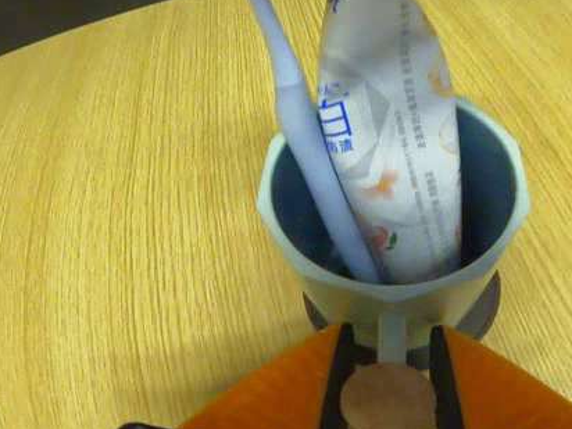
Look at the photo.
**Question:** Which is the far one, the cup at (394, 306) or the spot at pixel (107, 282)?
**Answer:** spot at pixel (107, 282)

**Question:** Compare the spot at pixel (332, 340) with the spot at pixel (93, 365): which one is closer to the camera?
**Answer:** spot at pixel (332, 340)

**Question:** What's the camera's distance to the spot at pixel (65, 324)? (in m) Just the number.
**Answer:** 0.252

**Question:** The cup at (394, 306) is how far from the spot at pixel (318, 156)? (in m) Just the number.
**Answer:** 0.053

